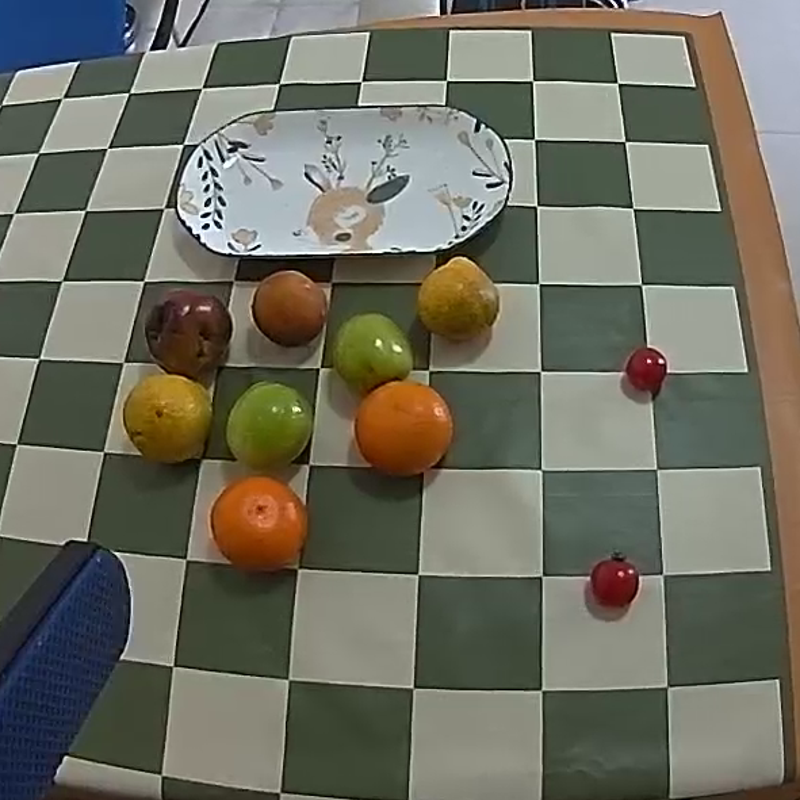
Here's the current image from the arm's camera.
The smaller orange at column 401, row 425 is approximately 65 millimetres in width.
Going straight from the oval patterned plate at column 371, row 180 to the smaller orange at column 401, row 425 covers 245 millimetres.
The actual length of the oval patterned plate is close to 283 millimetres.
